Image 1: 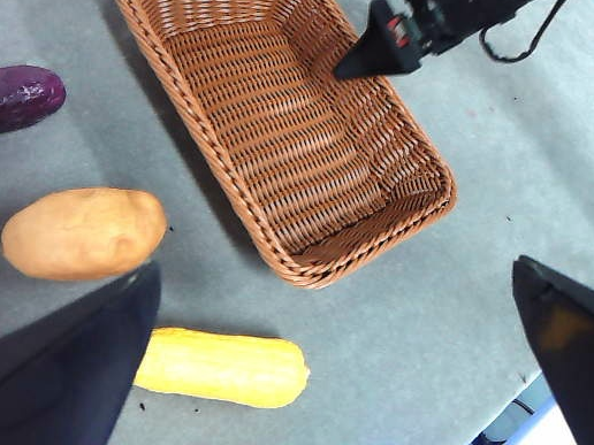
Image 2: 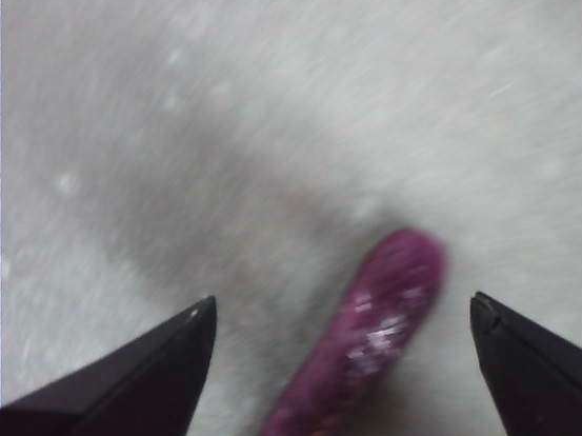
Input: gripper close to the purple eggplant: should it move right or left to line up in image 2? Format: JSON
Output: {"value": "right"}
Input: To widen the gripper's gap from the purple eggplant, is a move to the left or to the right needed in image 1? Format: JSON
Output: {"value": "right"}
